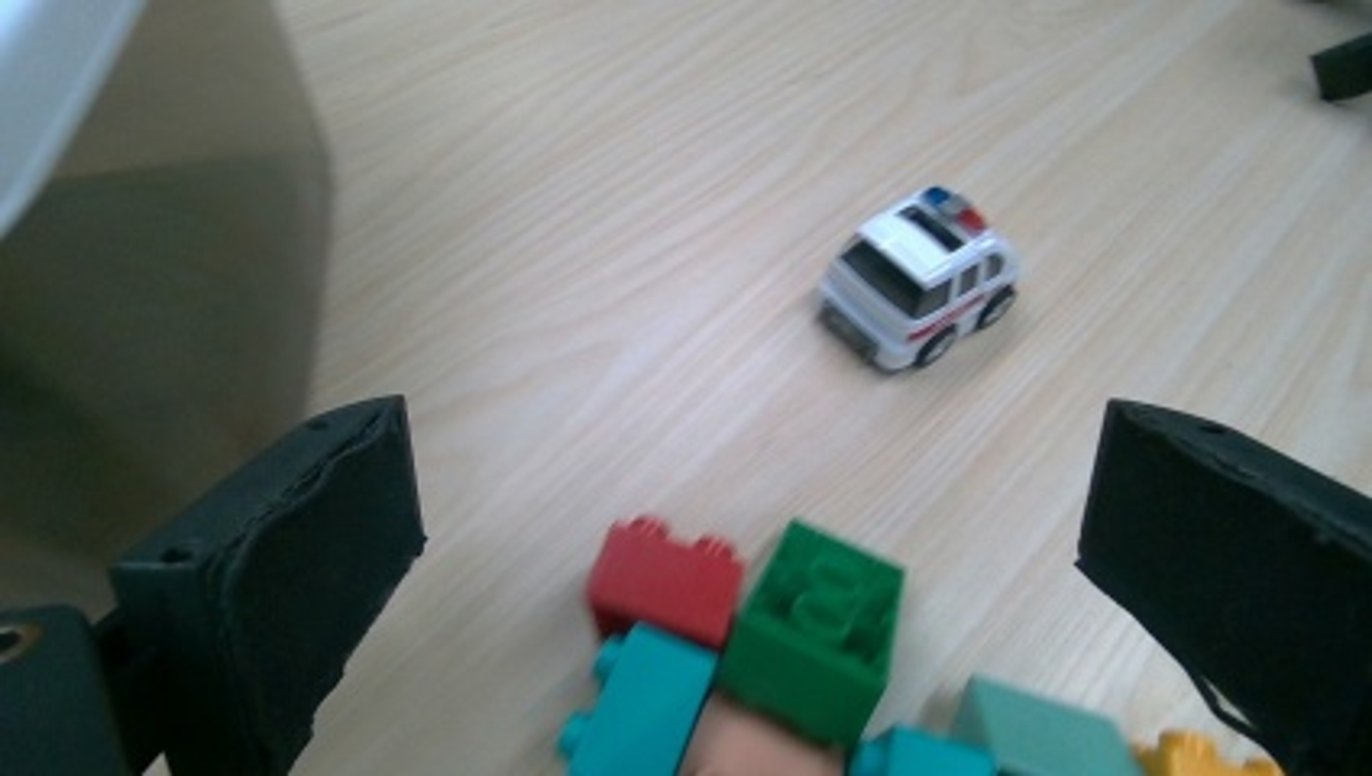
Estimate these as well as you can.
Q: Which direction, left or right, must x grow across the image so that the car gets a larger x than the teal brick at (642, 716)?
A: Right
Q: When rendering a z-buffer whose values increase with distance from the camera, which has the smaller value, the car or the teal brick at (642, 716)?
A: The teal brick
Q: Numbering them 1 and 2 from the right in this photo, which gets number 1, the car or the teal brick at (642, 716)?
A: The car
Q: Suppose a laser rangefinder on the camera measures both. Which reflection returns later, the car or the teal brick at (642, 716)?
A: The car
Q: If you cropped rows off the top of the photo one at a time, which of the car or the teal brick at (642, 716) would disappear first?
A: The car
